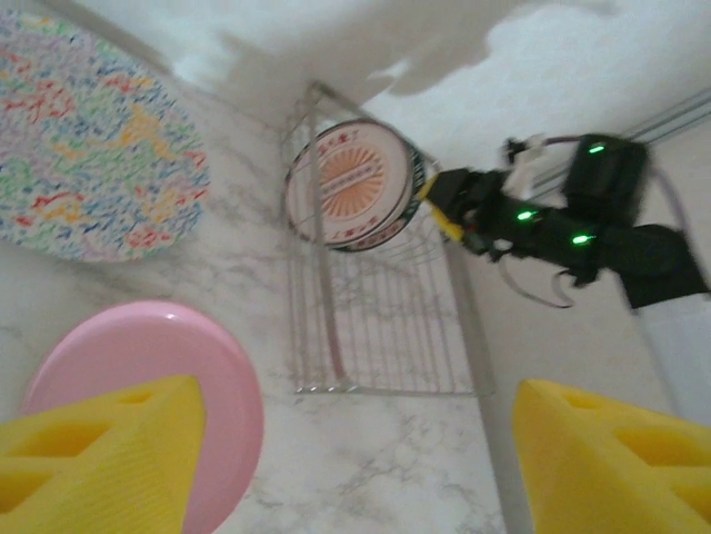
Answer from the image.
Can you tell how far pixel (407,335) is from the camera?
a. 0.478 meters
b. 0.326 meters
c. 0.703 meters
d. 0.222 meters
Answer: c
Depth of the pink plate at pixel (134,367) from the viewer?
a. 0.179 meters
b. 0.362 meters
c. 0.735 meters
d. 0.088 meters
Answer: b
From the camera's point of view, which is nearer: pixel (363,488) or the speckled plate at pixel (90,146)?
a. pixel (363,488)
b. the speckled plate at pixel (90,146)
Answer: b
What's the depth to pixel (88,78)?
a. 1.100 meters
b. 0.274 meters
c. 0.692 meters
d. 0.436 meters
Answer: d
If I'm looking through this camera, how far away is pixel (301,279)?
a. 0.054 meters
b. 0.574 meters
c. 0.261 meters
d. 0.119 meters
Answer: b
